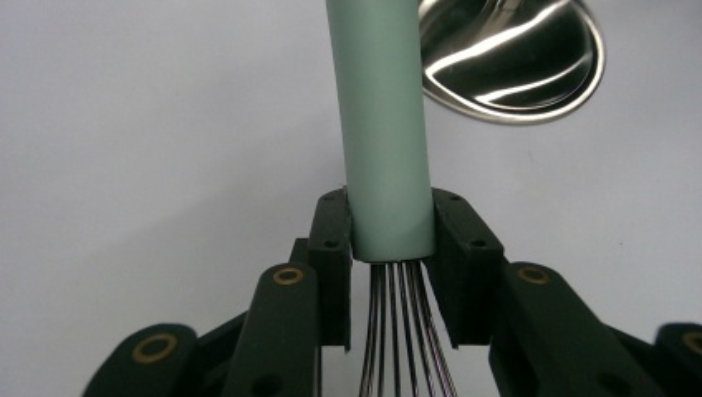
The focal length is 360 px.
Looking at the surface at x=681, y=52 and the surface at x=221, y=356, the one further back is the surface at x=681, y=52.
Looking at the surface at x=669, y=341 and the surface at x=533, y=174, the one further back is the surface at x=533, y=174.
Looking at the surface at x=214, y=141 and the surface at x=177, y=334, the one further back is the surface at x=214, y=141.
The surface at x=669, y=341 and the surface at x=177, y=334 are 8.0 cm apart.
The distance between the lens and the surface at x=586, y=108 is 21.1 cm.
